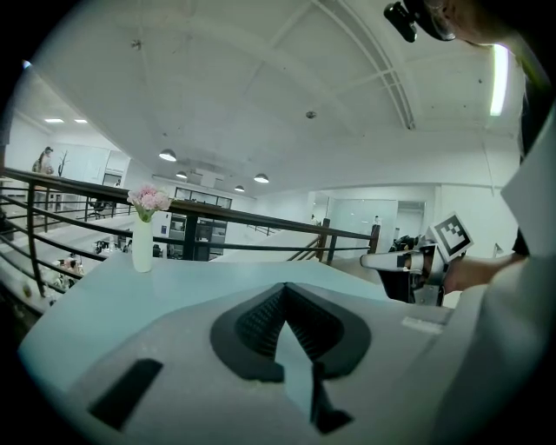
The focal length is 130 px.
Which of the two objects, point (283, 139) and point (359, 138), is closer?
point (359, 138)

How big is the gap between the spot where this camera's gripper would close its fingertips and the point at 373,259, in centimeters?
17.7

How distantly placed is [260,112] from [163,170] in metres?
5.30

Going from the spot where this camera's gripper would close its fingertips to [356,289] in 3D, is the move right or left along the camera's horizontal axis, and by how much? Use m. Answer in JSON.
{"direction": "right", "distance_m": 0.363}

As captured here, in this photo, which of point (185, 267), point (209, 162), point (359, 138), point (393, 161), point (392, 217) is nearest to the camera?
point (185, 267)

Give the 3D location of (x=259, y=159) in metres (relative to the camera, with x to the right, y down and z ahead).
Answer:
(-0.933, -2.460, 4.997)

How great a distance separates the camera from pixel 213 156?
4.96 meters

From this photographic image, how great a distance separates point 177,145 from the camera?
379.8cm

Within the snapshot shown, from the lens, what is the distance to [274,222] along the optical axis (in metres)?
0.98

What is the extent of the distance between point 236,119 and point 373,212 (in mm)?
5307

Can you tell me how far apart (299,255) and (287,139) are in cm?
340.6

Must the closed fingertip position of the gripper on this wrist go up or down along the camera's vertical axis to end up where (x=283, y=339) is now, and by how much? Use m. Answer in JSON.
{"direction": "down", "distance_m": 0.226}

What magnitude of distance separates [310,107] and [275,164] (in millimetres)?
2979

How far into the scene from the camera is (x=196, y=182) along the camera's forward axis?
18.651ft

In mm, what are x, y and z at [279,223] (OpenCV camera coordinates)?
(-23, 29, 1000)

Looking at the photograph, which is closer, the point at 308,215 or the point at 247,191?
the point at 308,215

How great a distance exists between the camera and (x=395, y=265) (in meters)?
0.17

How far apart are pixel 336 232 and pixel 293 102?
2.92 metres

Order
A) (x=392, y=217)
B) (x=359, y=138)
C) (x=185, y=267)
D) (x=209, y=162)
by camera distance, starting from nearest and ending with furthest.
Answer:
(x=185, y=267) → (x=359, y=138) → (x=392, y=217) → (x=209, y=162)

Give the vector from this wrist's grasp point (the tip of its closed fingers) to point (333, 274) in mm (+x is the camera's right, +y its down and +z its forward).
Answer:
(308, 285, 644)

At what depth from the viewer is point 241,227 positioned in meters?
7.45

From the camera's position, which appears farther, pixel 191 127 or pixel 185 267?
pixel 191 127

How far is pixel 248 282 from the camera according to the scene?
49.0 centimetres

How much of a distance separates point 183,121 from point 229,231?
5614 millimetres

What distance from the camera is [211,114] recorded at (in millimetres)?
2702

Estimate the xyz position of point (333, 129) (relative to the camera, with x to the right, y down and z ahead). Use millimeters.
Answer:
(1323, -2377, 2896)

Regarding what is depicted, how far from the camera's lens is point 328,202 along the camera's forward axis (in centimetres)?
532.8
